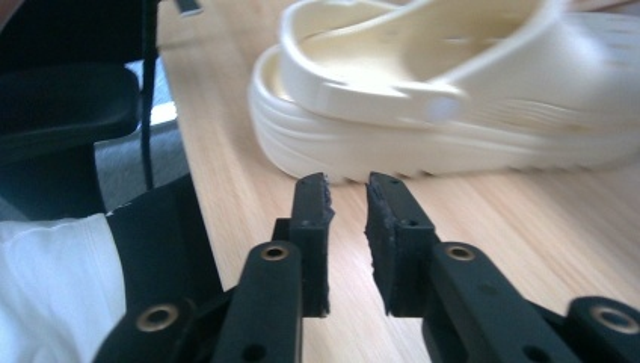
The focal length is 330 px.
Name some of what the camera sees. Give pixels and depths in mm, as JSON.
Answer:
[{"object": "dark stand", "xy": [68, 114], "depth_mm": 252}]

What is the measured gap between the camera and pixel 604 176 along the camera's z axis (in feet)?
0.679

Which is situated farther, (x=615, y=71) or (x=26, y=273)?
(x=26, y=273)

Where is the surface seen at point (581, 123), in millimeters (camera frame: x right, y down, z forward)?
(146, -33, 180)

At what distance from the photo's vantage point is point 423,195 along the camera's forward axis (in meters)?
0.197

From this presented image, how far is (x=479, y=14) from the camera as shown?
0.201 metres

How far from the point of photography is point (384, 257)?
0.086 m

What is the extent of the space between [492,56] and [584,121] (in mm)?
79

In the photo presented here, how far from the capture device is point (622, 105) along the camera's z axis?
0.172 meters

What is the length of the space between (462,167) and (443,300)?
155 millimetres

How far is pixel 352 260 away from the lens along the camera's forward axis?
0.172 m

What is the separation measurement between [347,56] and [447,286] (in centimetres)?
17.7

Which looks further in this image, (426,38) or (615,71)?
(426,38)

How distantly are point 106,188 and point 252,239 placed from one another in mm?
909

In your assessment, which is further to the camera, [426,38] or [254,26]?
[254,26]

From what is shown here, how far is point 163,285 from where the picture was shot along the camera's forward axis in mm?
225

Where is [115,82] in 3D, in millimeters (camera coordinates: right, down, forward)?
(-176, -87, 282)

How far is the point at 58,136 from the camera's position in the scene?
9.64 inches
